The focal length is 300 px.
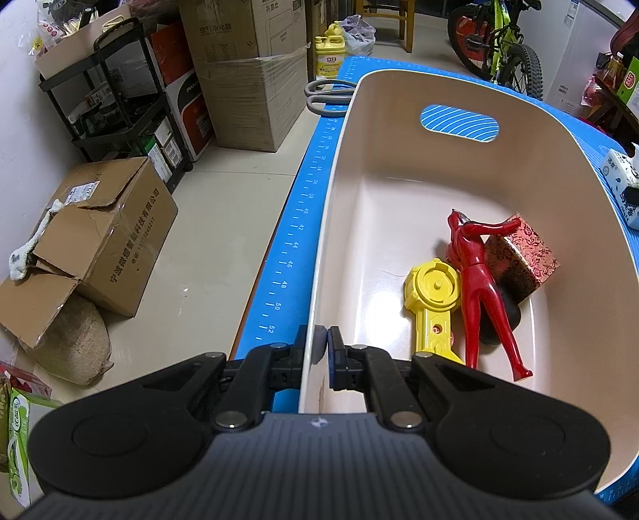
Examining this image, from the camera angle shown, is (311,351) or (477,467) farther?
(311,351)

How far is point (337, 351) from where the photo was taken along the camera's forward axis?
0.356 feet

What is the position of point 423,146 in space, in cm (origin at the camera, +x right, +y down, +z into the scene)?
(9.8, -11.4, 26.8)

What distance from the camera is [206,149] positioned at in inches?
40.17

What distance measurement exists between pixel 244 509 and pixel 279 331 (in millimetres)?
191

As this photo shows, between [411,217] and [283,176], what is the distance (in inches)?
28.62

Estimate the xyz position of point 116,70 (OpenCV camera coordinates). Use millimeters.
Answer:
(-652, -600, 621)

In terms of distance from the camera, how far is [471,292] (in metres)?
0.19

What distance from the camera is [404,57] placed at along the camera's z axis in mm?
1432

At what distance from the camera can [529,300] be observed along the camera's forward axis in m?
0.22

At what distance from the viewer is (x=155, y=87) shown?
680mm

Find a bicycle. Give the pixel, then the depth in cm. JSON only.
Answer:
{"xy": [499, 44], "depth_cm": 73.7}

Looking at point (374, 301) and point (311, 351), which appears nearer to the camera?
point (311, 351)

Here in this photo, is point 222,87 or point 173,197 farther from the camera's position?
point 173,197

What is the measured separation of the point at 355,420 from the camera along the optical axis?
0.198ft

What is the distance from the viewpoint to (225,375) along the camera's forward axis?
87mm

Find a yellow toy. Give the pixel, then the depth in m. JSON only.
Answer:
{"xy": [431, 296], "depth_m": 0.209}

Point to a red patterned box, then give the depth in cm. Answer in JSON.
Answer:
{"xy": [523, 256], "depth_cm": 18.8}

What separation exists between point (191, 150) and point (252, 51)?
431 mm

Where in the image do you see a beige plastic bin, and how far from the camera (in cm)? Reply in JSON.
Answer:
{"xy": [399, 192], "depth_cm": 29.2}

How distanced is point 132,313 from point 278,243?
0.65 metres
